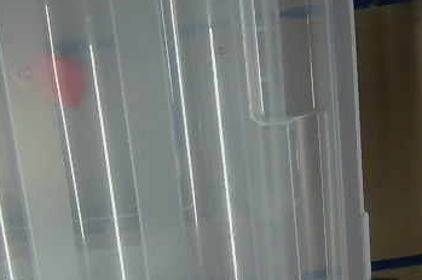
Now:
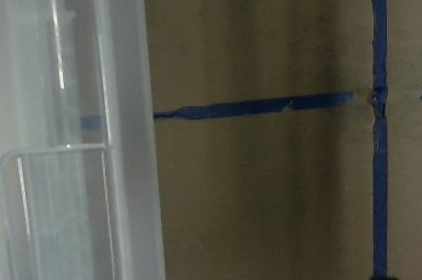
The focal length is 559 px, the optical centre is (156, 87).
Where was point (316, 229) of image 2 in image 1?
[399, 105]
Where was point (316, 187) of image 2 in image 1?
[398, 69]
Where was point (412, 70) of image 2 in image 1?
out of view
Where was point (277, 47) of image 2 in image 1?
out of view
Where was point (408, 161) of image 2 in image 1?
out of view
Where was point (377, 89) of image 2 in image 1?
out of view
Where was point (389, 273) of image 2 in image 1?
out of view
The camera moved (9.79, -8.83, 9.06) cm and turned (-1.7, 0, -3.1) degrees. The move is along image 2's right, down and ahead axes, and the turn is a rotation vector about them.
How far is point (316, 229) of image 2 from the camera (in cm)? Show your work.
Same point in image 1: (399, 105)
Lens distortion: small
Corrected for the turn = (399, 105) rotated by (1.7, 0, 3.1) degrees = (398, 102)
Shift in y = 102 - 229 = -127 px
Pixels from centre = 102 - 87 = 15 px
Depth = (focal length × move down - pixels from centre × move ahead) / shift = (559 × (-8.83) - 15 × 9.06) / (-127) = (-4935.97 - 135.9) / (-127) = -5071.87 / (-127) = 39.9 cm
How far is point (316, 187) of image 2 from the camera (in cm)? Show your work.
Same point in image 1: (398, 69)
Lens distortion: small
Corrected for the turn = (398, 69) rotated by (1.7, 0, 3.1) degrees = (399, 66)
Shift in y = 66 - 187 = -121 px
Pixels from centre = 66 - 87 = -21 px
Depth = (focal length × move down - pixels from centre × move ahead) / shift = (559 × (-8.83) - (-21) × 9.06) / (-121) = (-4935.97 - (-190.26)) / (-121) = -4745.71 / (-121) = 39.2 cm
